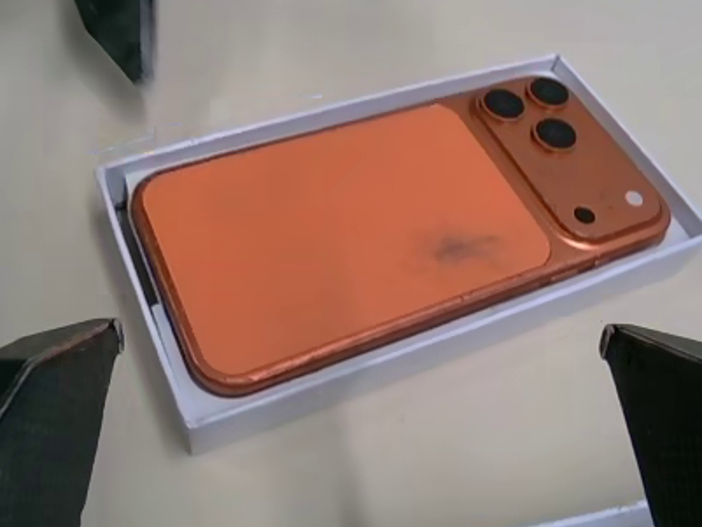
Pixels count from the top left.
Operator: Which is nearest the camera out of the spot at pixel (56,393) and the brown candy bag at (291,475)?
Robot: not in frame
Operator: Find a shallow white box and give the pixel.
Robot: (160,168)
